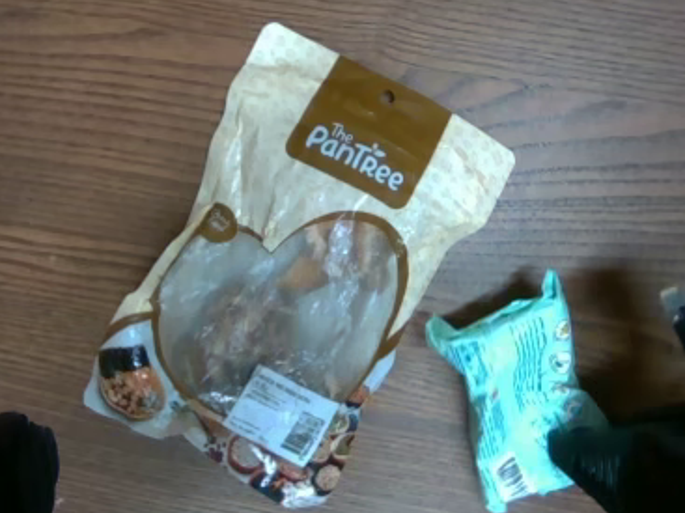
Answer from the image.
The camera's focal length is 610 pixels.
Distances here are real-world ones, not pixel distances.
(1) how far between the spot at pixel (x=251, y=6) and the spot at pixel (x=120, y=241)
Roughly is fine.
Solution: roughly 15cm
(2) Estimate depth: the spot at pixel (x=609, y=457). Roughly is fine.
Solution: roughly 29cm
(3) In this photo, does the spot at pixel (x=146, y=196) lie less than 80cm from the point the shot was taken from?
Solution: yep
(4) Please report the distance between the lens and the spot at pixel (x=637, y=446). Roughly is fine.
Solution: roughly 9cm
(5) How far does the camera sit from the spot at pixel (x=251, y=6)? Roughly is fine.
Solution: roughly 33cm
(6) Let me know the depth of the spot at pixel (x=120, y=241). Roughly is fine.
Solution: roughly 34cm
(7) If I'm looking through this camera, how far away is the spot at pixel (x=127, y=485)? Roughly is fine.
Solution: roughly 35cm
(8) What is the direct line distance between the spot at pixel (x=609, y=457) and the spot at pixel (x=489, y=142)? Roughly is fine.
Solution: roughly 17cm
